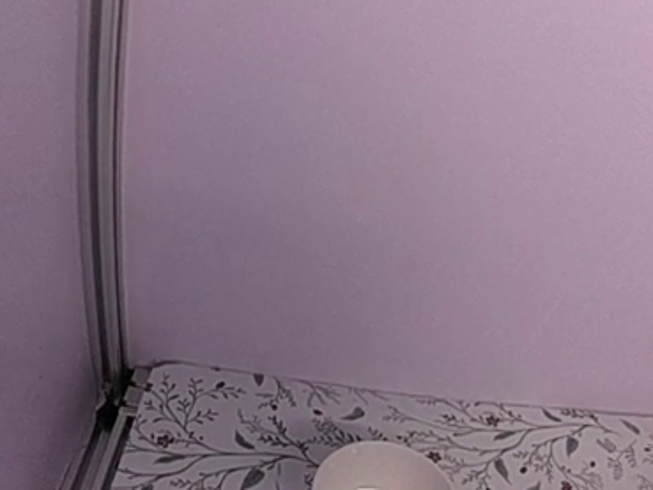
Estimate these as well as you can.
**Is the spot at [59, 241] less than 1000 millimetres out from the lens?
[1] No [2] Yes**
2

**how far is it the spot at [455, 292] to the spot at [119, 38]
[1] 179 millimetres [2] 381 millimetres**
2

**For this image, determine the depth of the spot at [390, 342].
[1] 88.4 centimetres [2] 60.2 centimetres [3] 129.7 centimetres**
2

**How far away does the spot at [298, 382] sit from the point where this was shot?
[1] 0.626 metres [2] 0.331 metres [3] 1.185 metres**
1

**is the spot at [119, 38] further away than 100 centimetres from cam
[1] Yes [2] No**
2

